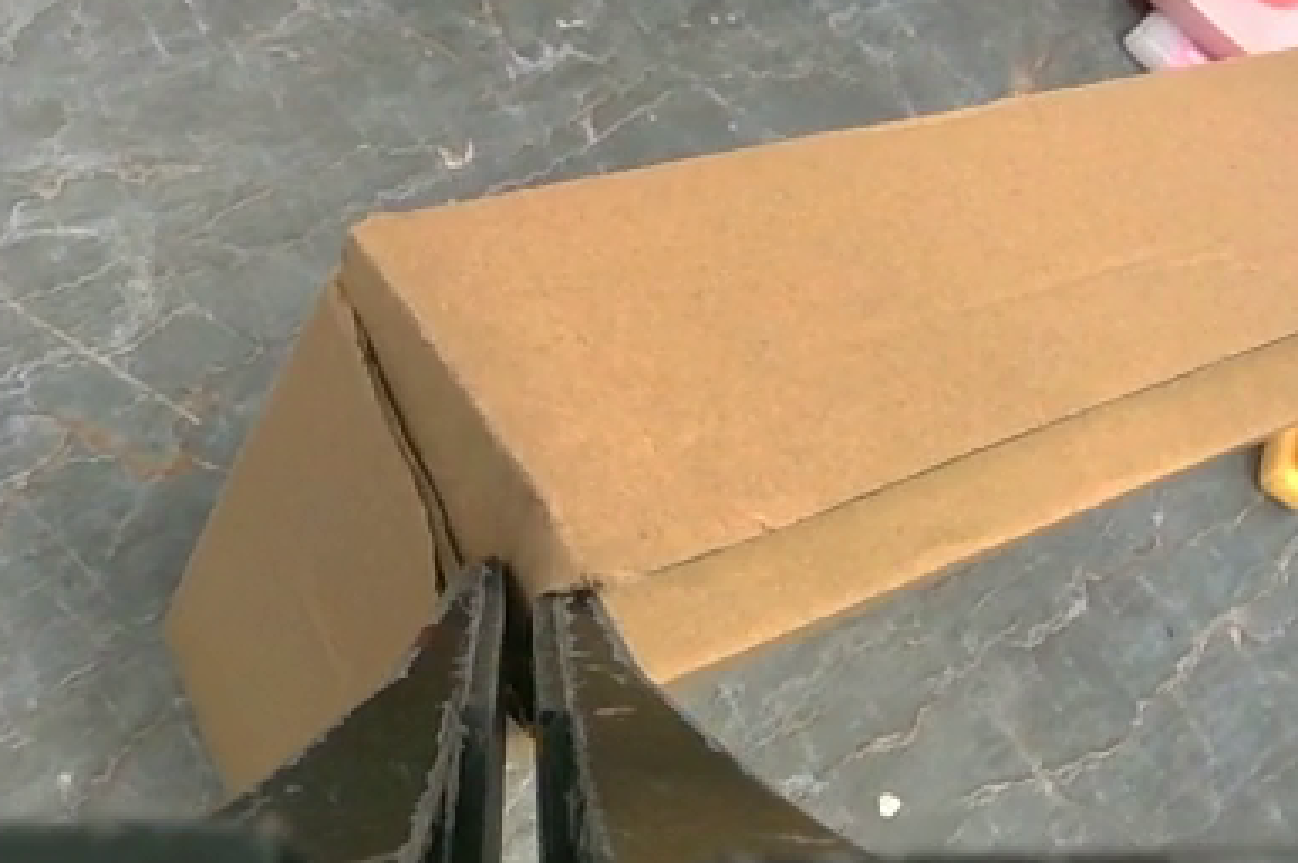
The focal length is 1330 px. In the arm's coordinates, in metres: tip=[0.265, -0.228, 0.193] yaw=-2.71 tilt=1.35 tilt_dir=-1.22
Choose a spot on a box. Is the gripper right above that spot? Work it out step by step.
Box: at (736, 392)
Going straight down, the gripper lands at: (520, 597)
Gap right in the image: about 0.025 m
Gap up in the image: about 0.027 m
Image right, in the arm's axes = (cos(yaw), sin(yaw)) = (cos(-2.71), sin(-2.71)) = (-0.908, -0.418)
Image up, in the arm's axes = (-sin(yaw), cos(yaw)) = (0.418, -0.908)
Move = gap right * image right + gap up * image up = 0.025 * (-0.908, -0.418) + 0.027 * (0.418, -0.908) = (-0.011, -0.035) m
New position = tip + move = (0.265, -0.228) + (-0.011, -0.035) = (0.254, -0.263) m
Distance to move = sqrt((-0.011)^2 + (-0.035)^2) = 0.037 m
Lined up (within 0.02 m)? 0.037 >= 0.02, so no
